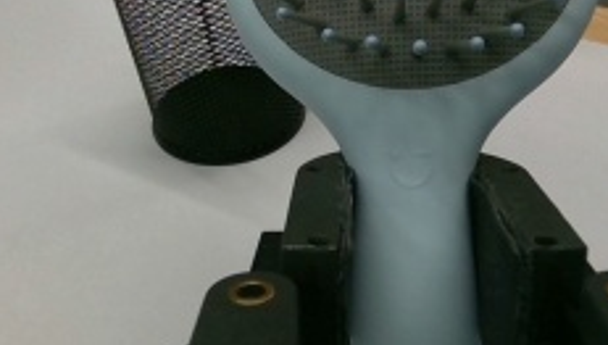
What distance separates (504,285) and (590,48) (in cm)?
33.0

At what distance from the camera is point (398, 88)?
0.295 ft

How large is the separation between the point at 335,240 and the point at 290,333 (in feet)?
0.051

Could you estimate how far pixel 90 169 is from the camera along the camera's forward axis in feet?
0.976

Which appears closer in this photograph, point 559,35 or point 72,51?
point 559,35

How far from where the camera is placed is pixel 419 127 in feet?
0.292

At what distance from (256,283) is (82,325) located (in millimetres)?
182

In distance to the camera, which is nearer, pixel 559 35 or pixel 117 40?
pixel 559 35

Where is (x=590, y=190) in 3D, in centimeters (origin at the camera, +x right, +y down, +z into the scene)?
(13.5, 0.9, 25.8)

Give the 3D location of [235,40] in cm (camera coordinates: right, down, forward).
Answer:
(-2.9, -5.7, 24.9)

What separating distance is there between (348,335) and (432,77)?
4.2 centimetres

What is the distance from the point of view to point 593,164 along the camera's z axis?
0.890 ft

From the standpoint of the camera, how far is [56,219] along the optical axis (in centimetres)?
27.3

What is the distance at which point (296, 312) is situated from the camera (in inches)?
2.61

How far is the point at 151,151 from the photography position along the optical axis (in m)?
0.305

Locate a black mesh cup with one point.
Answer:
[196,48]

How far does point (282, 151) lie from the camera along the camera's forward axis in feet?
0.974

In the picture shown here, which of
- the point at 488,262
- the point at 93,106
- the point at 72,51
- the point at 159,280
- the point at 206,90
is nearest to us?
the point at 488,262
